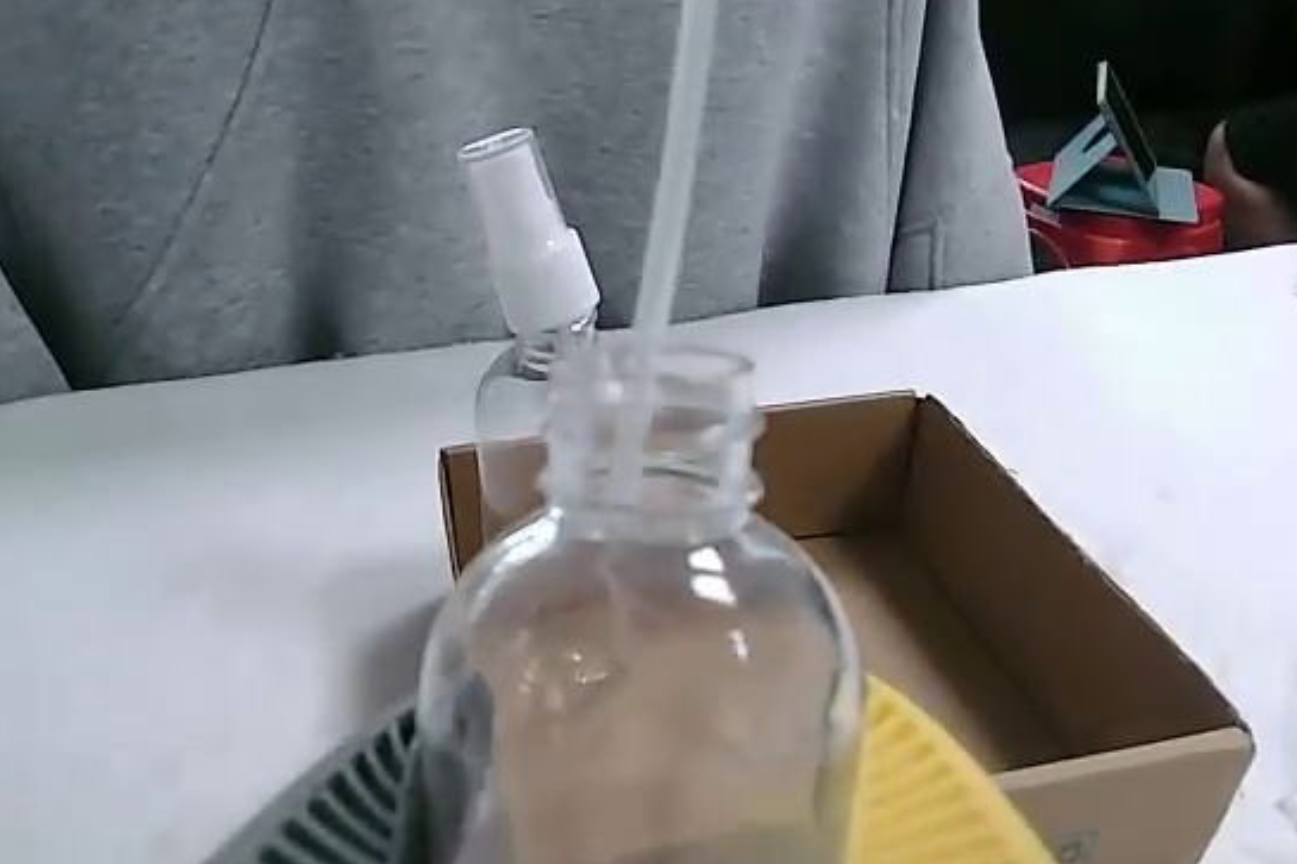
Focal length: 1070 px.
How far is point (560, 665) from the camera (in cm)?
9.5
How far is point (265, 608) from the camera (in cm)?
34.3
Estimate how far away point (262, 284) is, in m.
0.458
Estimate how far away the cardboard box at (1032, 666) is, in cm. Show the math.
Real size ≈ 16.4 cm
Edges: (784, 408), (1204, 846)
Apparent size = √((1204 − 784)² + (846 − 408)²) = 607 px
Distance = focal length × real size ÷ apparent size = 1070 × 16.4 ÷ 607 = 28.9 cm
